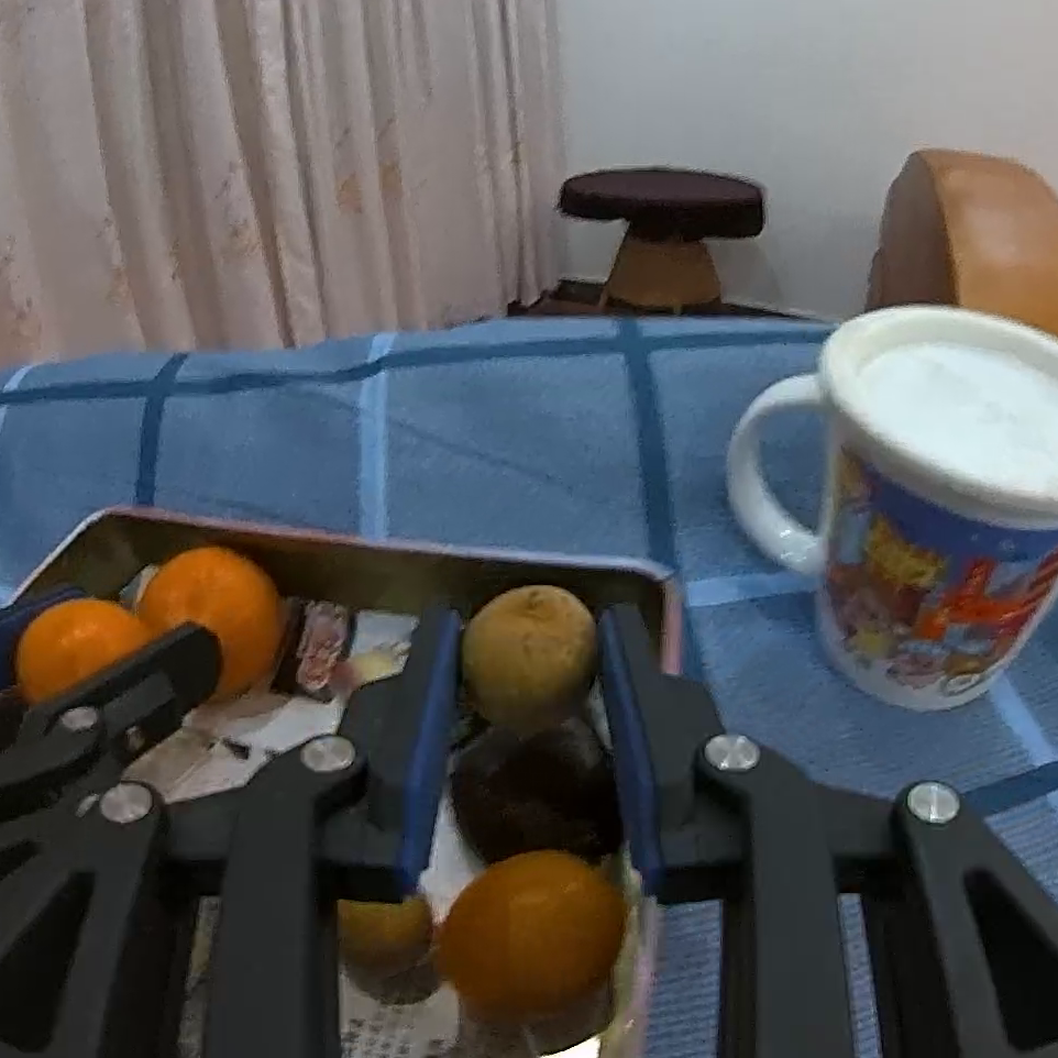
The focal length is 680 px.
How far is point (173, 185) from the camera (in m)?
1.148
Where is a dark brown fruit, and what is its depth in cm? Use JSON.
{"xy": [537, 786], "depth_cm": 13.7}
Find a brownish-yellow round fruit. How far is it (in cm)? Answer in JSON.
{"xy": [531, 656], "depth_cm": 11.0}
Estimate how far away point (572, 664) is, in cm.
11.1
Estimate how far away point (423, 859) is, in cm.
6.9
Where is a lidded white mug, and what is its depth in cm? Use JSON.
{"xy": [950, 520], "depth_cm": 13.1}
